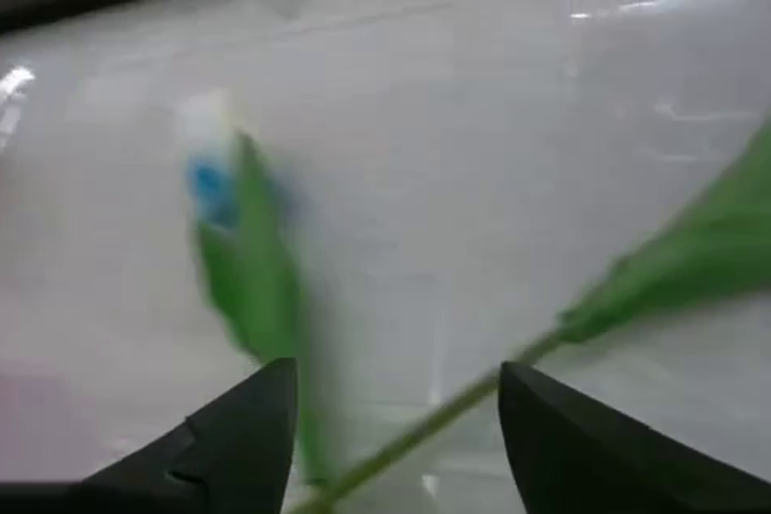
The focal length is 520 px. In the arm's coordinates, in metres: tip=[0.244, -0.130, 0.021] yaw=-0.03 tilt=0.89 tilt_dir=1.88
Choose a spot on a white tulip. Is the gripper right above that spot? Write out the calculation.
White tulip: pixel (211, 160)
Where the gripper would land: (438, 409)
Offset right in the image ≈ -0.062 m
Offset up in the image ≈ 0.080 m
Image right, in the arm's axes = (cos(yaw), sin(yaw)) = (cos(-0.03), sin(-0.03)) = (1.000, -0.030)
Image up, in the arm's axes = (-sin(yaw), cos(yaw)) = (0.030, 1.000)
Move = offset right * image right + offset up * image up = -0.062 * (1.000, -0.030) + 0.080 * (0.030, 1.000) = (-0.060, 0.082) m
New position = tip + move = (0.244, -0.130) + (-0.060, 0.082) = (0.184, -0.048) m
Length of the move = sqrt((-0.060)^2 + 0.082^2) = 0.102 m
Lined up (within 0.02 m)? 0.102 >= 0.02, so no
